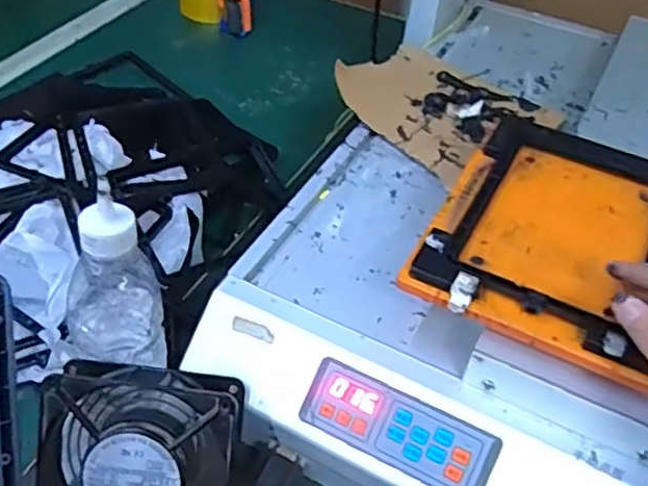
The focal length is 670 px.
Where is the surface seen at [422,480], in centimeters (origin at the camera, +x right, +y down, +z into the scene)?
(5.8, 14.1, 39.6)

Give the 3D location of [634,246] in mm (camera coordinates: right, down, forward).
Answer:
(193, 2, 432)

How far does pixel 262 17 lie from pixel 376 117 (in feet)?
1.511

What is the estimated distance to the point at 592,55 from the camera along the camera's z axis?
71.8 centimetres

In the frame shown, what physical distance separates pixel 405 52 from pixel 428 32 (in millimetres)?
54

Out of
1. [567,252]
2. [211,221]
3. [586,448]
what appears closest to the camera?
[586,448]

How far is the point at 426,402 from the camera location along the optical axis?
15.93 inches

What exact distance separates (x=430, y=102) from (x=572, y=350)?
11.71 inches

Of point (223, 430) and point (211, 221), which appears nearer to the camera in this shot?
point (223, 430)

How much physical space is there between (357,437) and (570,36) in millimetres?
535

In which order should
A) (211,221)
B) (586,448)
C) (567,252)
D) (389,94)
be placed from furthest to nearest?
(211,221) → (389,94) → (567,252) → (586,448)

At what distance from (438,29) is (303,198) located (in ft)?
0.991

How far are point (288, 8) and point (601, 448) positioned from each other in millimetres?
771

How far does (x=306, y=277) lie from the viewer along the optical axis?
463mm

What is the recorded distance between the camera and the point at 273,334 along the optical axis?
1.418 ft

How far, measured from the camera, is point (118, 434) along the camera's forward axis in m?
0.394

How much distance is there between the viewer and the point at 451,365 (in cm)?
41.9

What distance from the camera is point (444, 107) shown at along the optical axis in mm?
600

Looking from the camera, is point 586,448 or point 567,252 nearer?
point 586,448

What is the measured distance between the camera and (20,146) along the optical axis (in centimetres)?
63.8

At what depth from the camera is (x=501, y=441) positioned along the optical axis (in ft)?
1.282

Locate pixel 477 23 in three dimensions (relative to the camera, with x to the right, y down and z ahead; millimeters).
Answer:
(164, -235, 745)

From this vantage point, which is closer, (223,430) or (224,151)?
(223,430)
